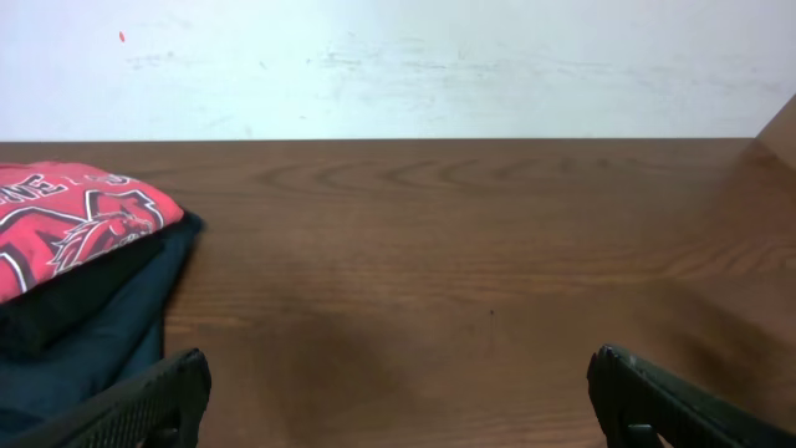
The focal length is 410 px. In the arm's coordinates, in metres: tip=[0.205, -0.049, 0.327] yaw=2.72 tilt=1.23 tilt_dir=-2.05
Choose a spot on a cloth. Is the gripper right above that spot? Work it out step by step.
Cloth: pixel (65, 300)
Where the gripper would land: below the picture
Gap right in the picture ~ -0.258 m
Gap up in the picture ~ 0.152 m
Picture right, in the arm's axes = (cos(yaw), sin(yaw)) = (cos(2.72), sin(2.72)) = (-0.912, 0.409)
Picture up, in the arm's axes = (-sin(yaw), cos(yaw)) = (-0.409, -0.912)
Move = gap right * picture right + gap up * picture up = -0.258 * (-0.912, 0.409) + 0.152 * (-0.409, -0.912) = (0.173, -0.244) m
Target = tip + move = (0.205, -0.049) + (0.173, -0.244) = (0.378, -0.293) m
Distance to move = sqrt(0.173**2 + (-0.244)**2) = 0.299 m
Lined up (within 0.02 m)? 0.299 >= 0.02, so no
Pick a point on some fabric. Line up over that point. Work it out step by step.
Fabric: pixel (78, 210)
Where the gripper would land: below the picture
Gap right in the picture ~ -0.268 m
Gap up in the picture ~ 0.221 m
Picture right, in the arm's axes = (cos(yaw), sin(yaw)) = (cos(2.72), sin(2.72)) = (-0.912, 0.409)
Picture up, in the arm's axes = (-sin(yaw), cos(yaw)) = (-0.409, -0.912)
Move = gap right * picture right + gap up * picture up = -0.268 * (-0.912, 0.409) + 0.221 * (-0.409, -0.912) = (0.154, -0.311) m
Target = tip + move = (0.205, -0.049) + (0.154, -0.311) = (0.359, -0.360) m
Distance to move = sqrt(0.154**2 + (-0.311)**2) = 0.347 m
Lined up to begin with (within 0.02 m)? 0.347 >= 0.02, so no
